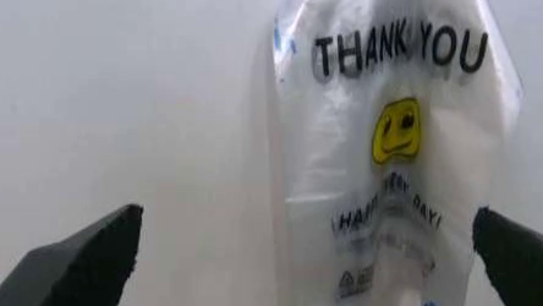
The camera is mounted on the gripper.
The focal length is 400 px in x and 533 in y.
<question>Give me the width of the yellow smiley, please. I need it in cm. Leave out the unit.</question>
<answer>5.5</answer>
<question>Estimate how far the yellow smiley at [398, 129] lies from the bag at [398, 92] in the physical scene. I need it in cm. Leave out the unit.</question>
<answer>3.7</answer>
